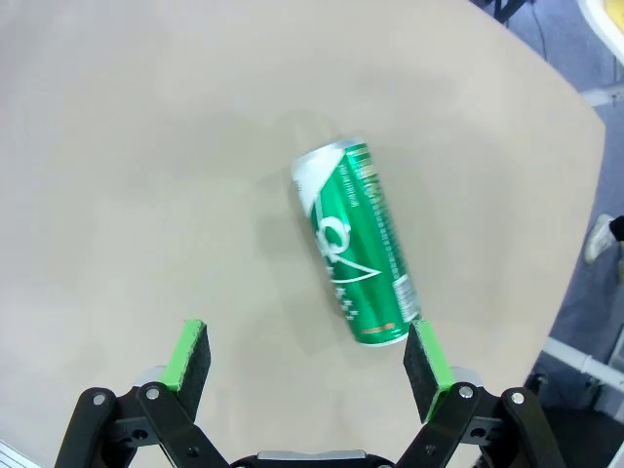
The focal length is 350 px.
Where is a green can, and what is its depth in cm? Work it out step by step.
Location: (336, 180)
Opposite edges: (325, 146), (392, 342)
Size in pixels = √((392 − 325)² + (342 − 146)²) = 207 px
Real size ≈ 13.1 cm
Depth = focal length × real size / size in pixels = 350 × 13.1 / 207 = 22.1 cm
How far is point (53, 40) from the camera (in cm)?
20.3
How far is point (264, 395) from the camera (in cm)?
26.3
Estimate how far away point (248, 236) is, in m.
0.25
